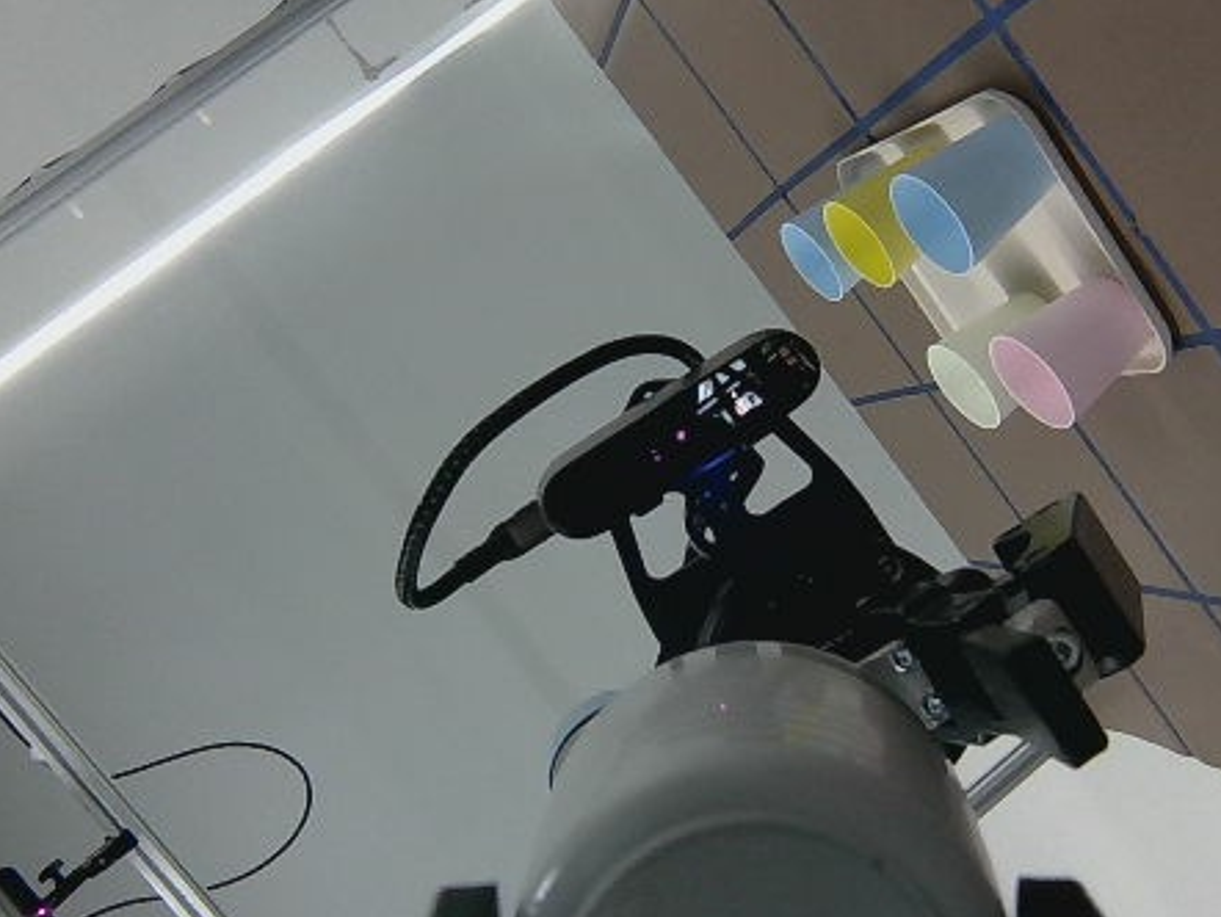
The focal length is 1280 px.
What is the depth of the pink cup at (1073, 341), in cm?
84.2
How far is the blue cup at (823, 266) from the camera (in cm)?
108.3
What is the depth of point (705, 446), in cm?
35.5
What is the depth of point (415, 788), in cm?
253.0
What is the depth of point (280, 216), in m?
2.455
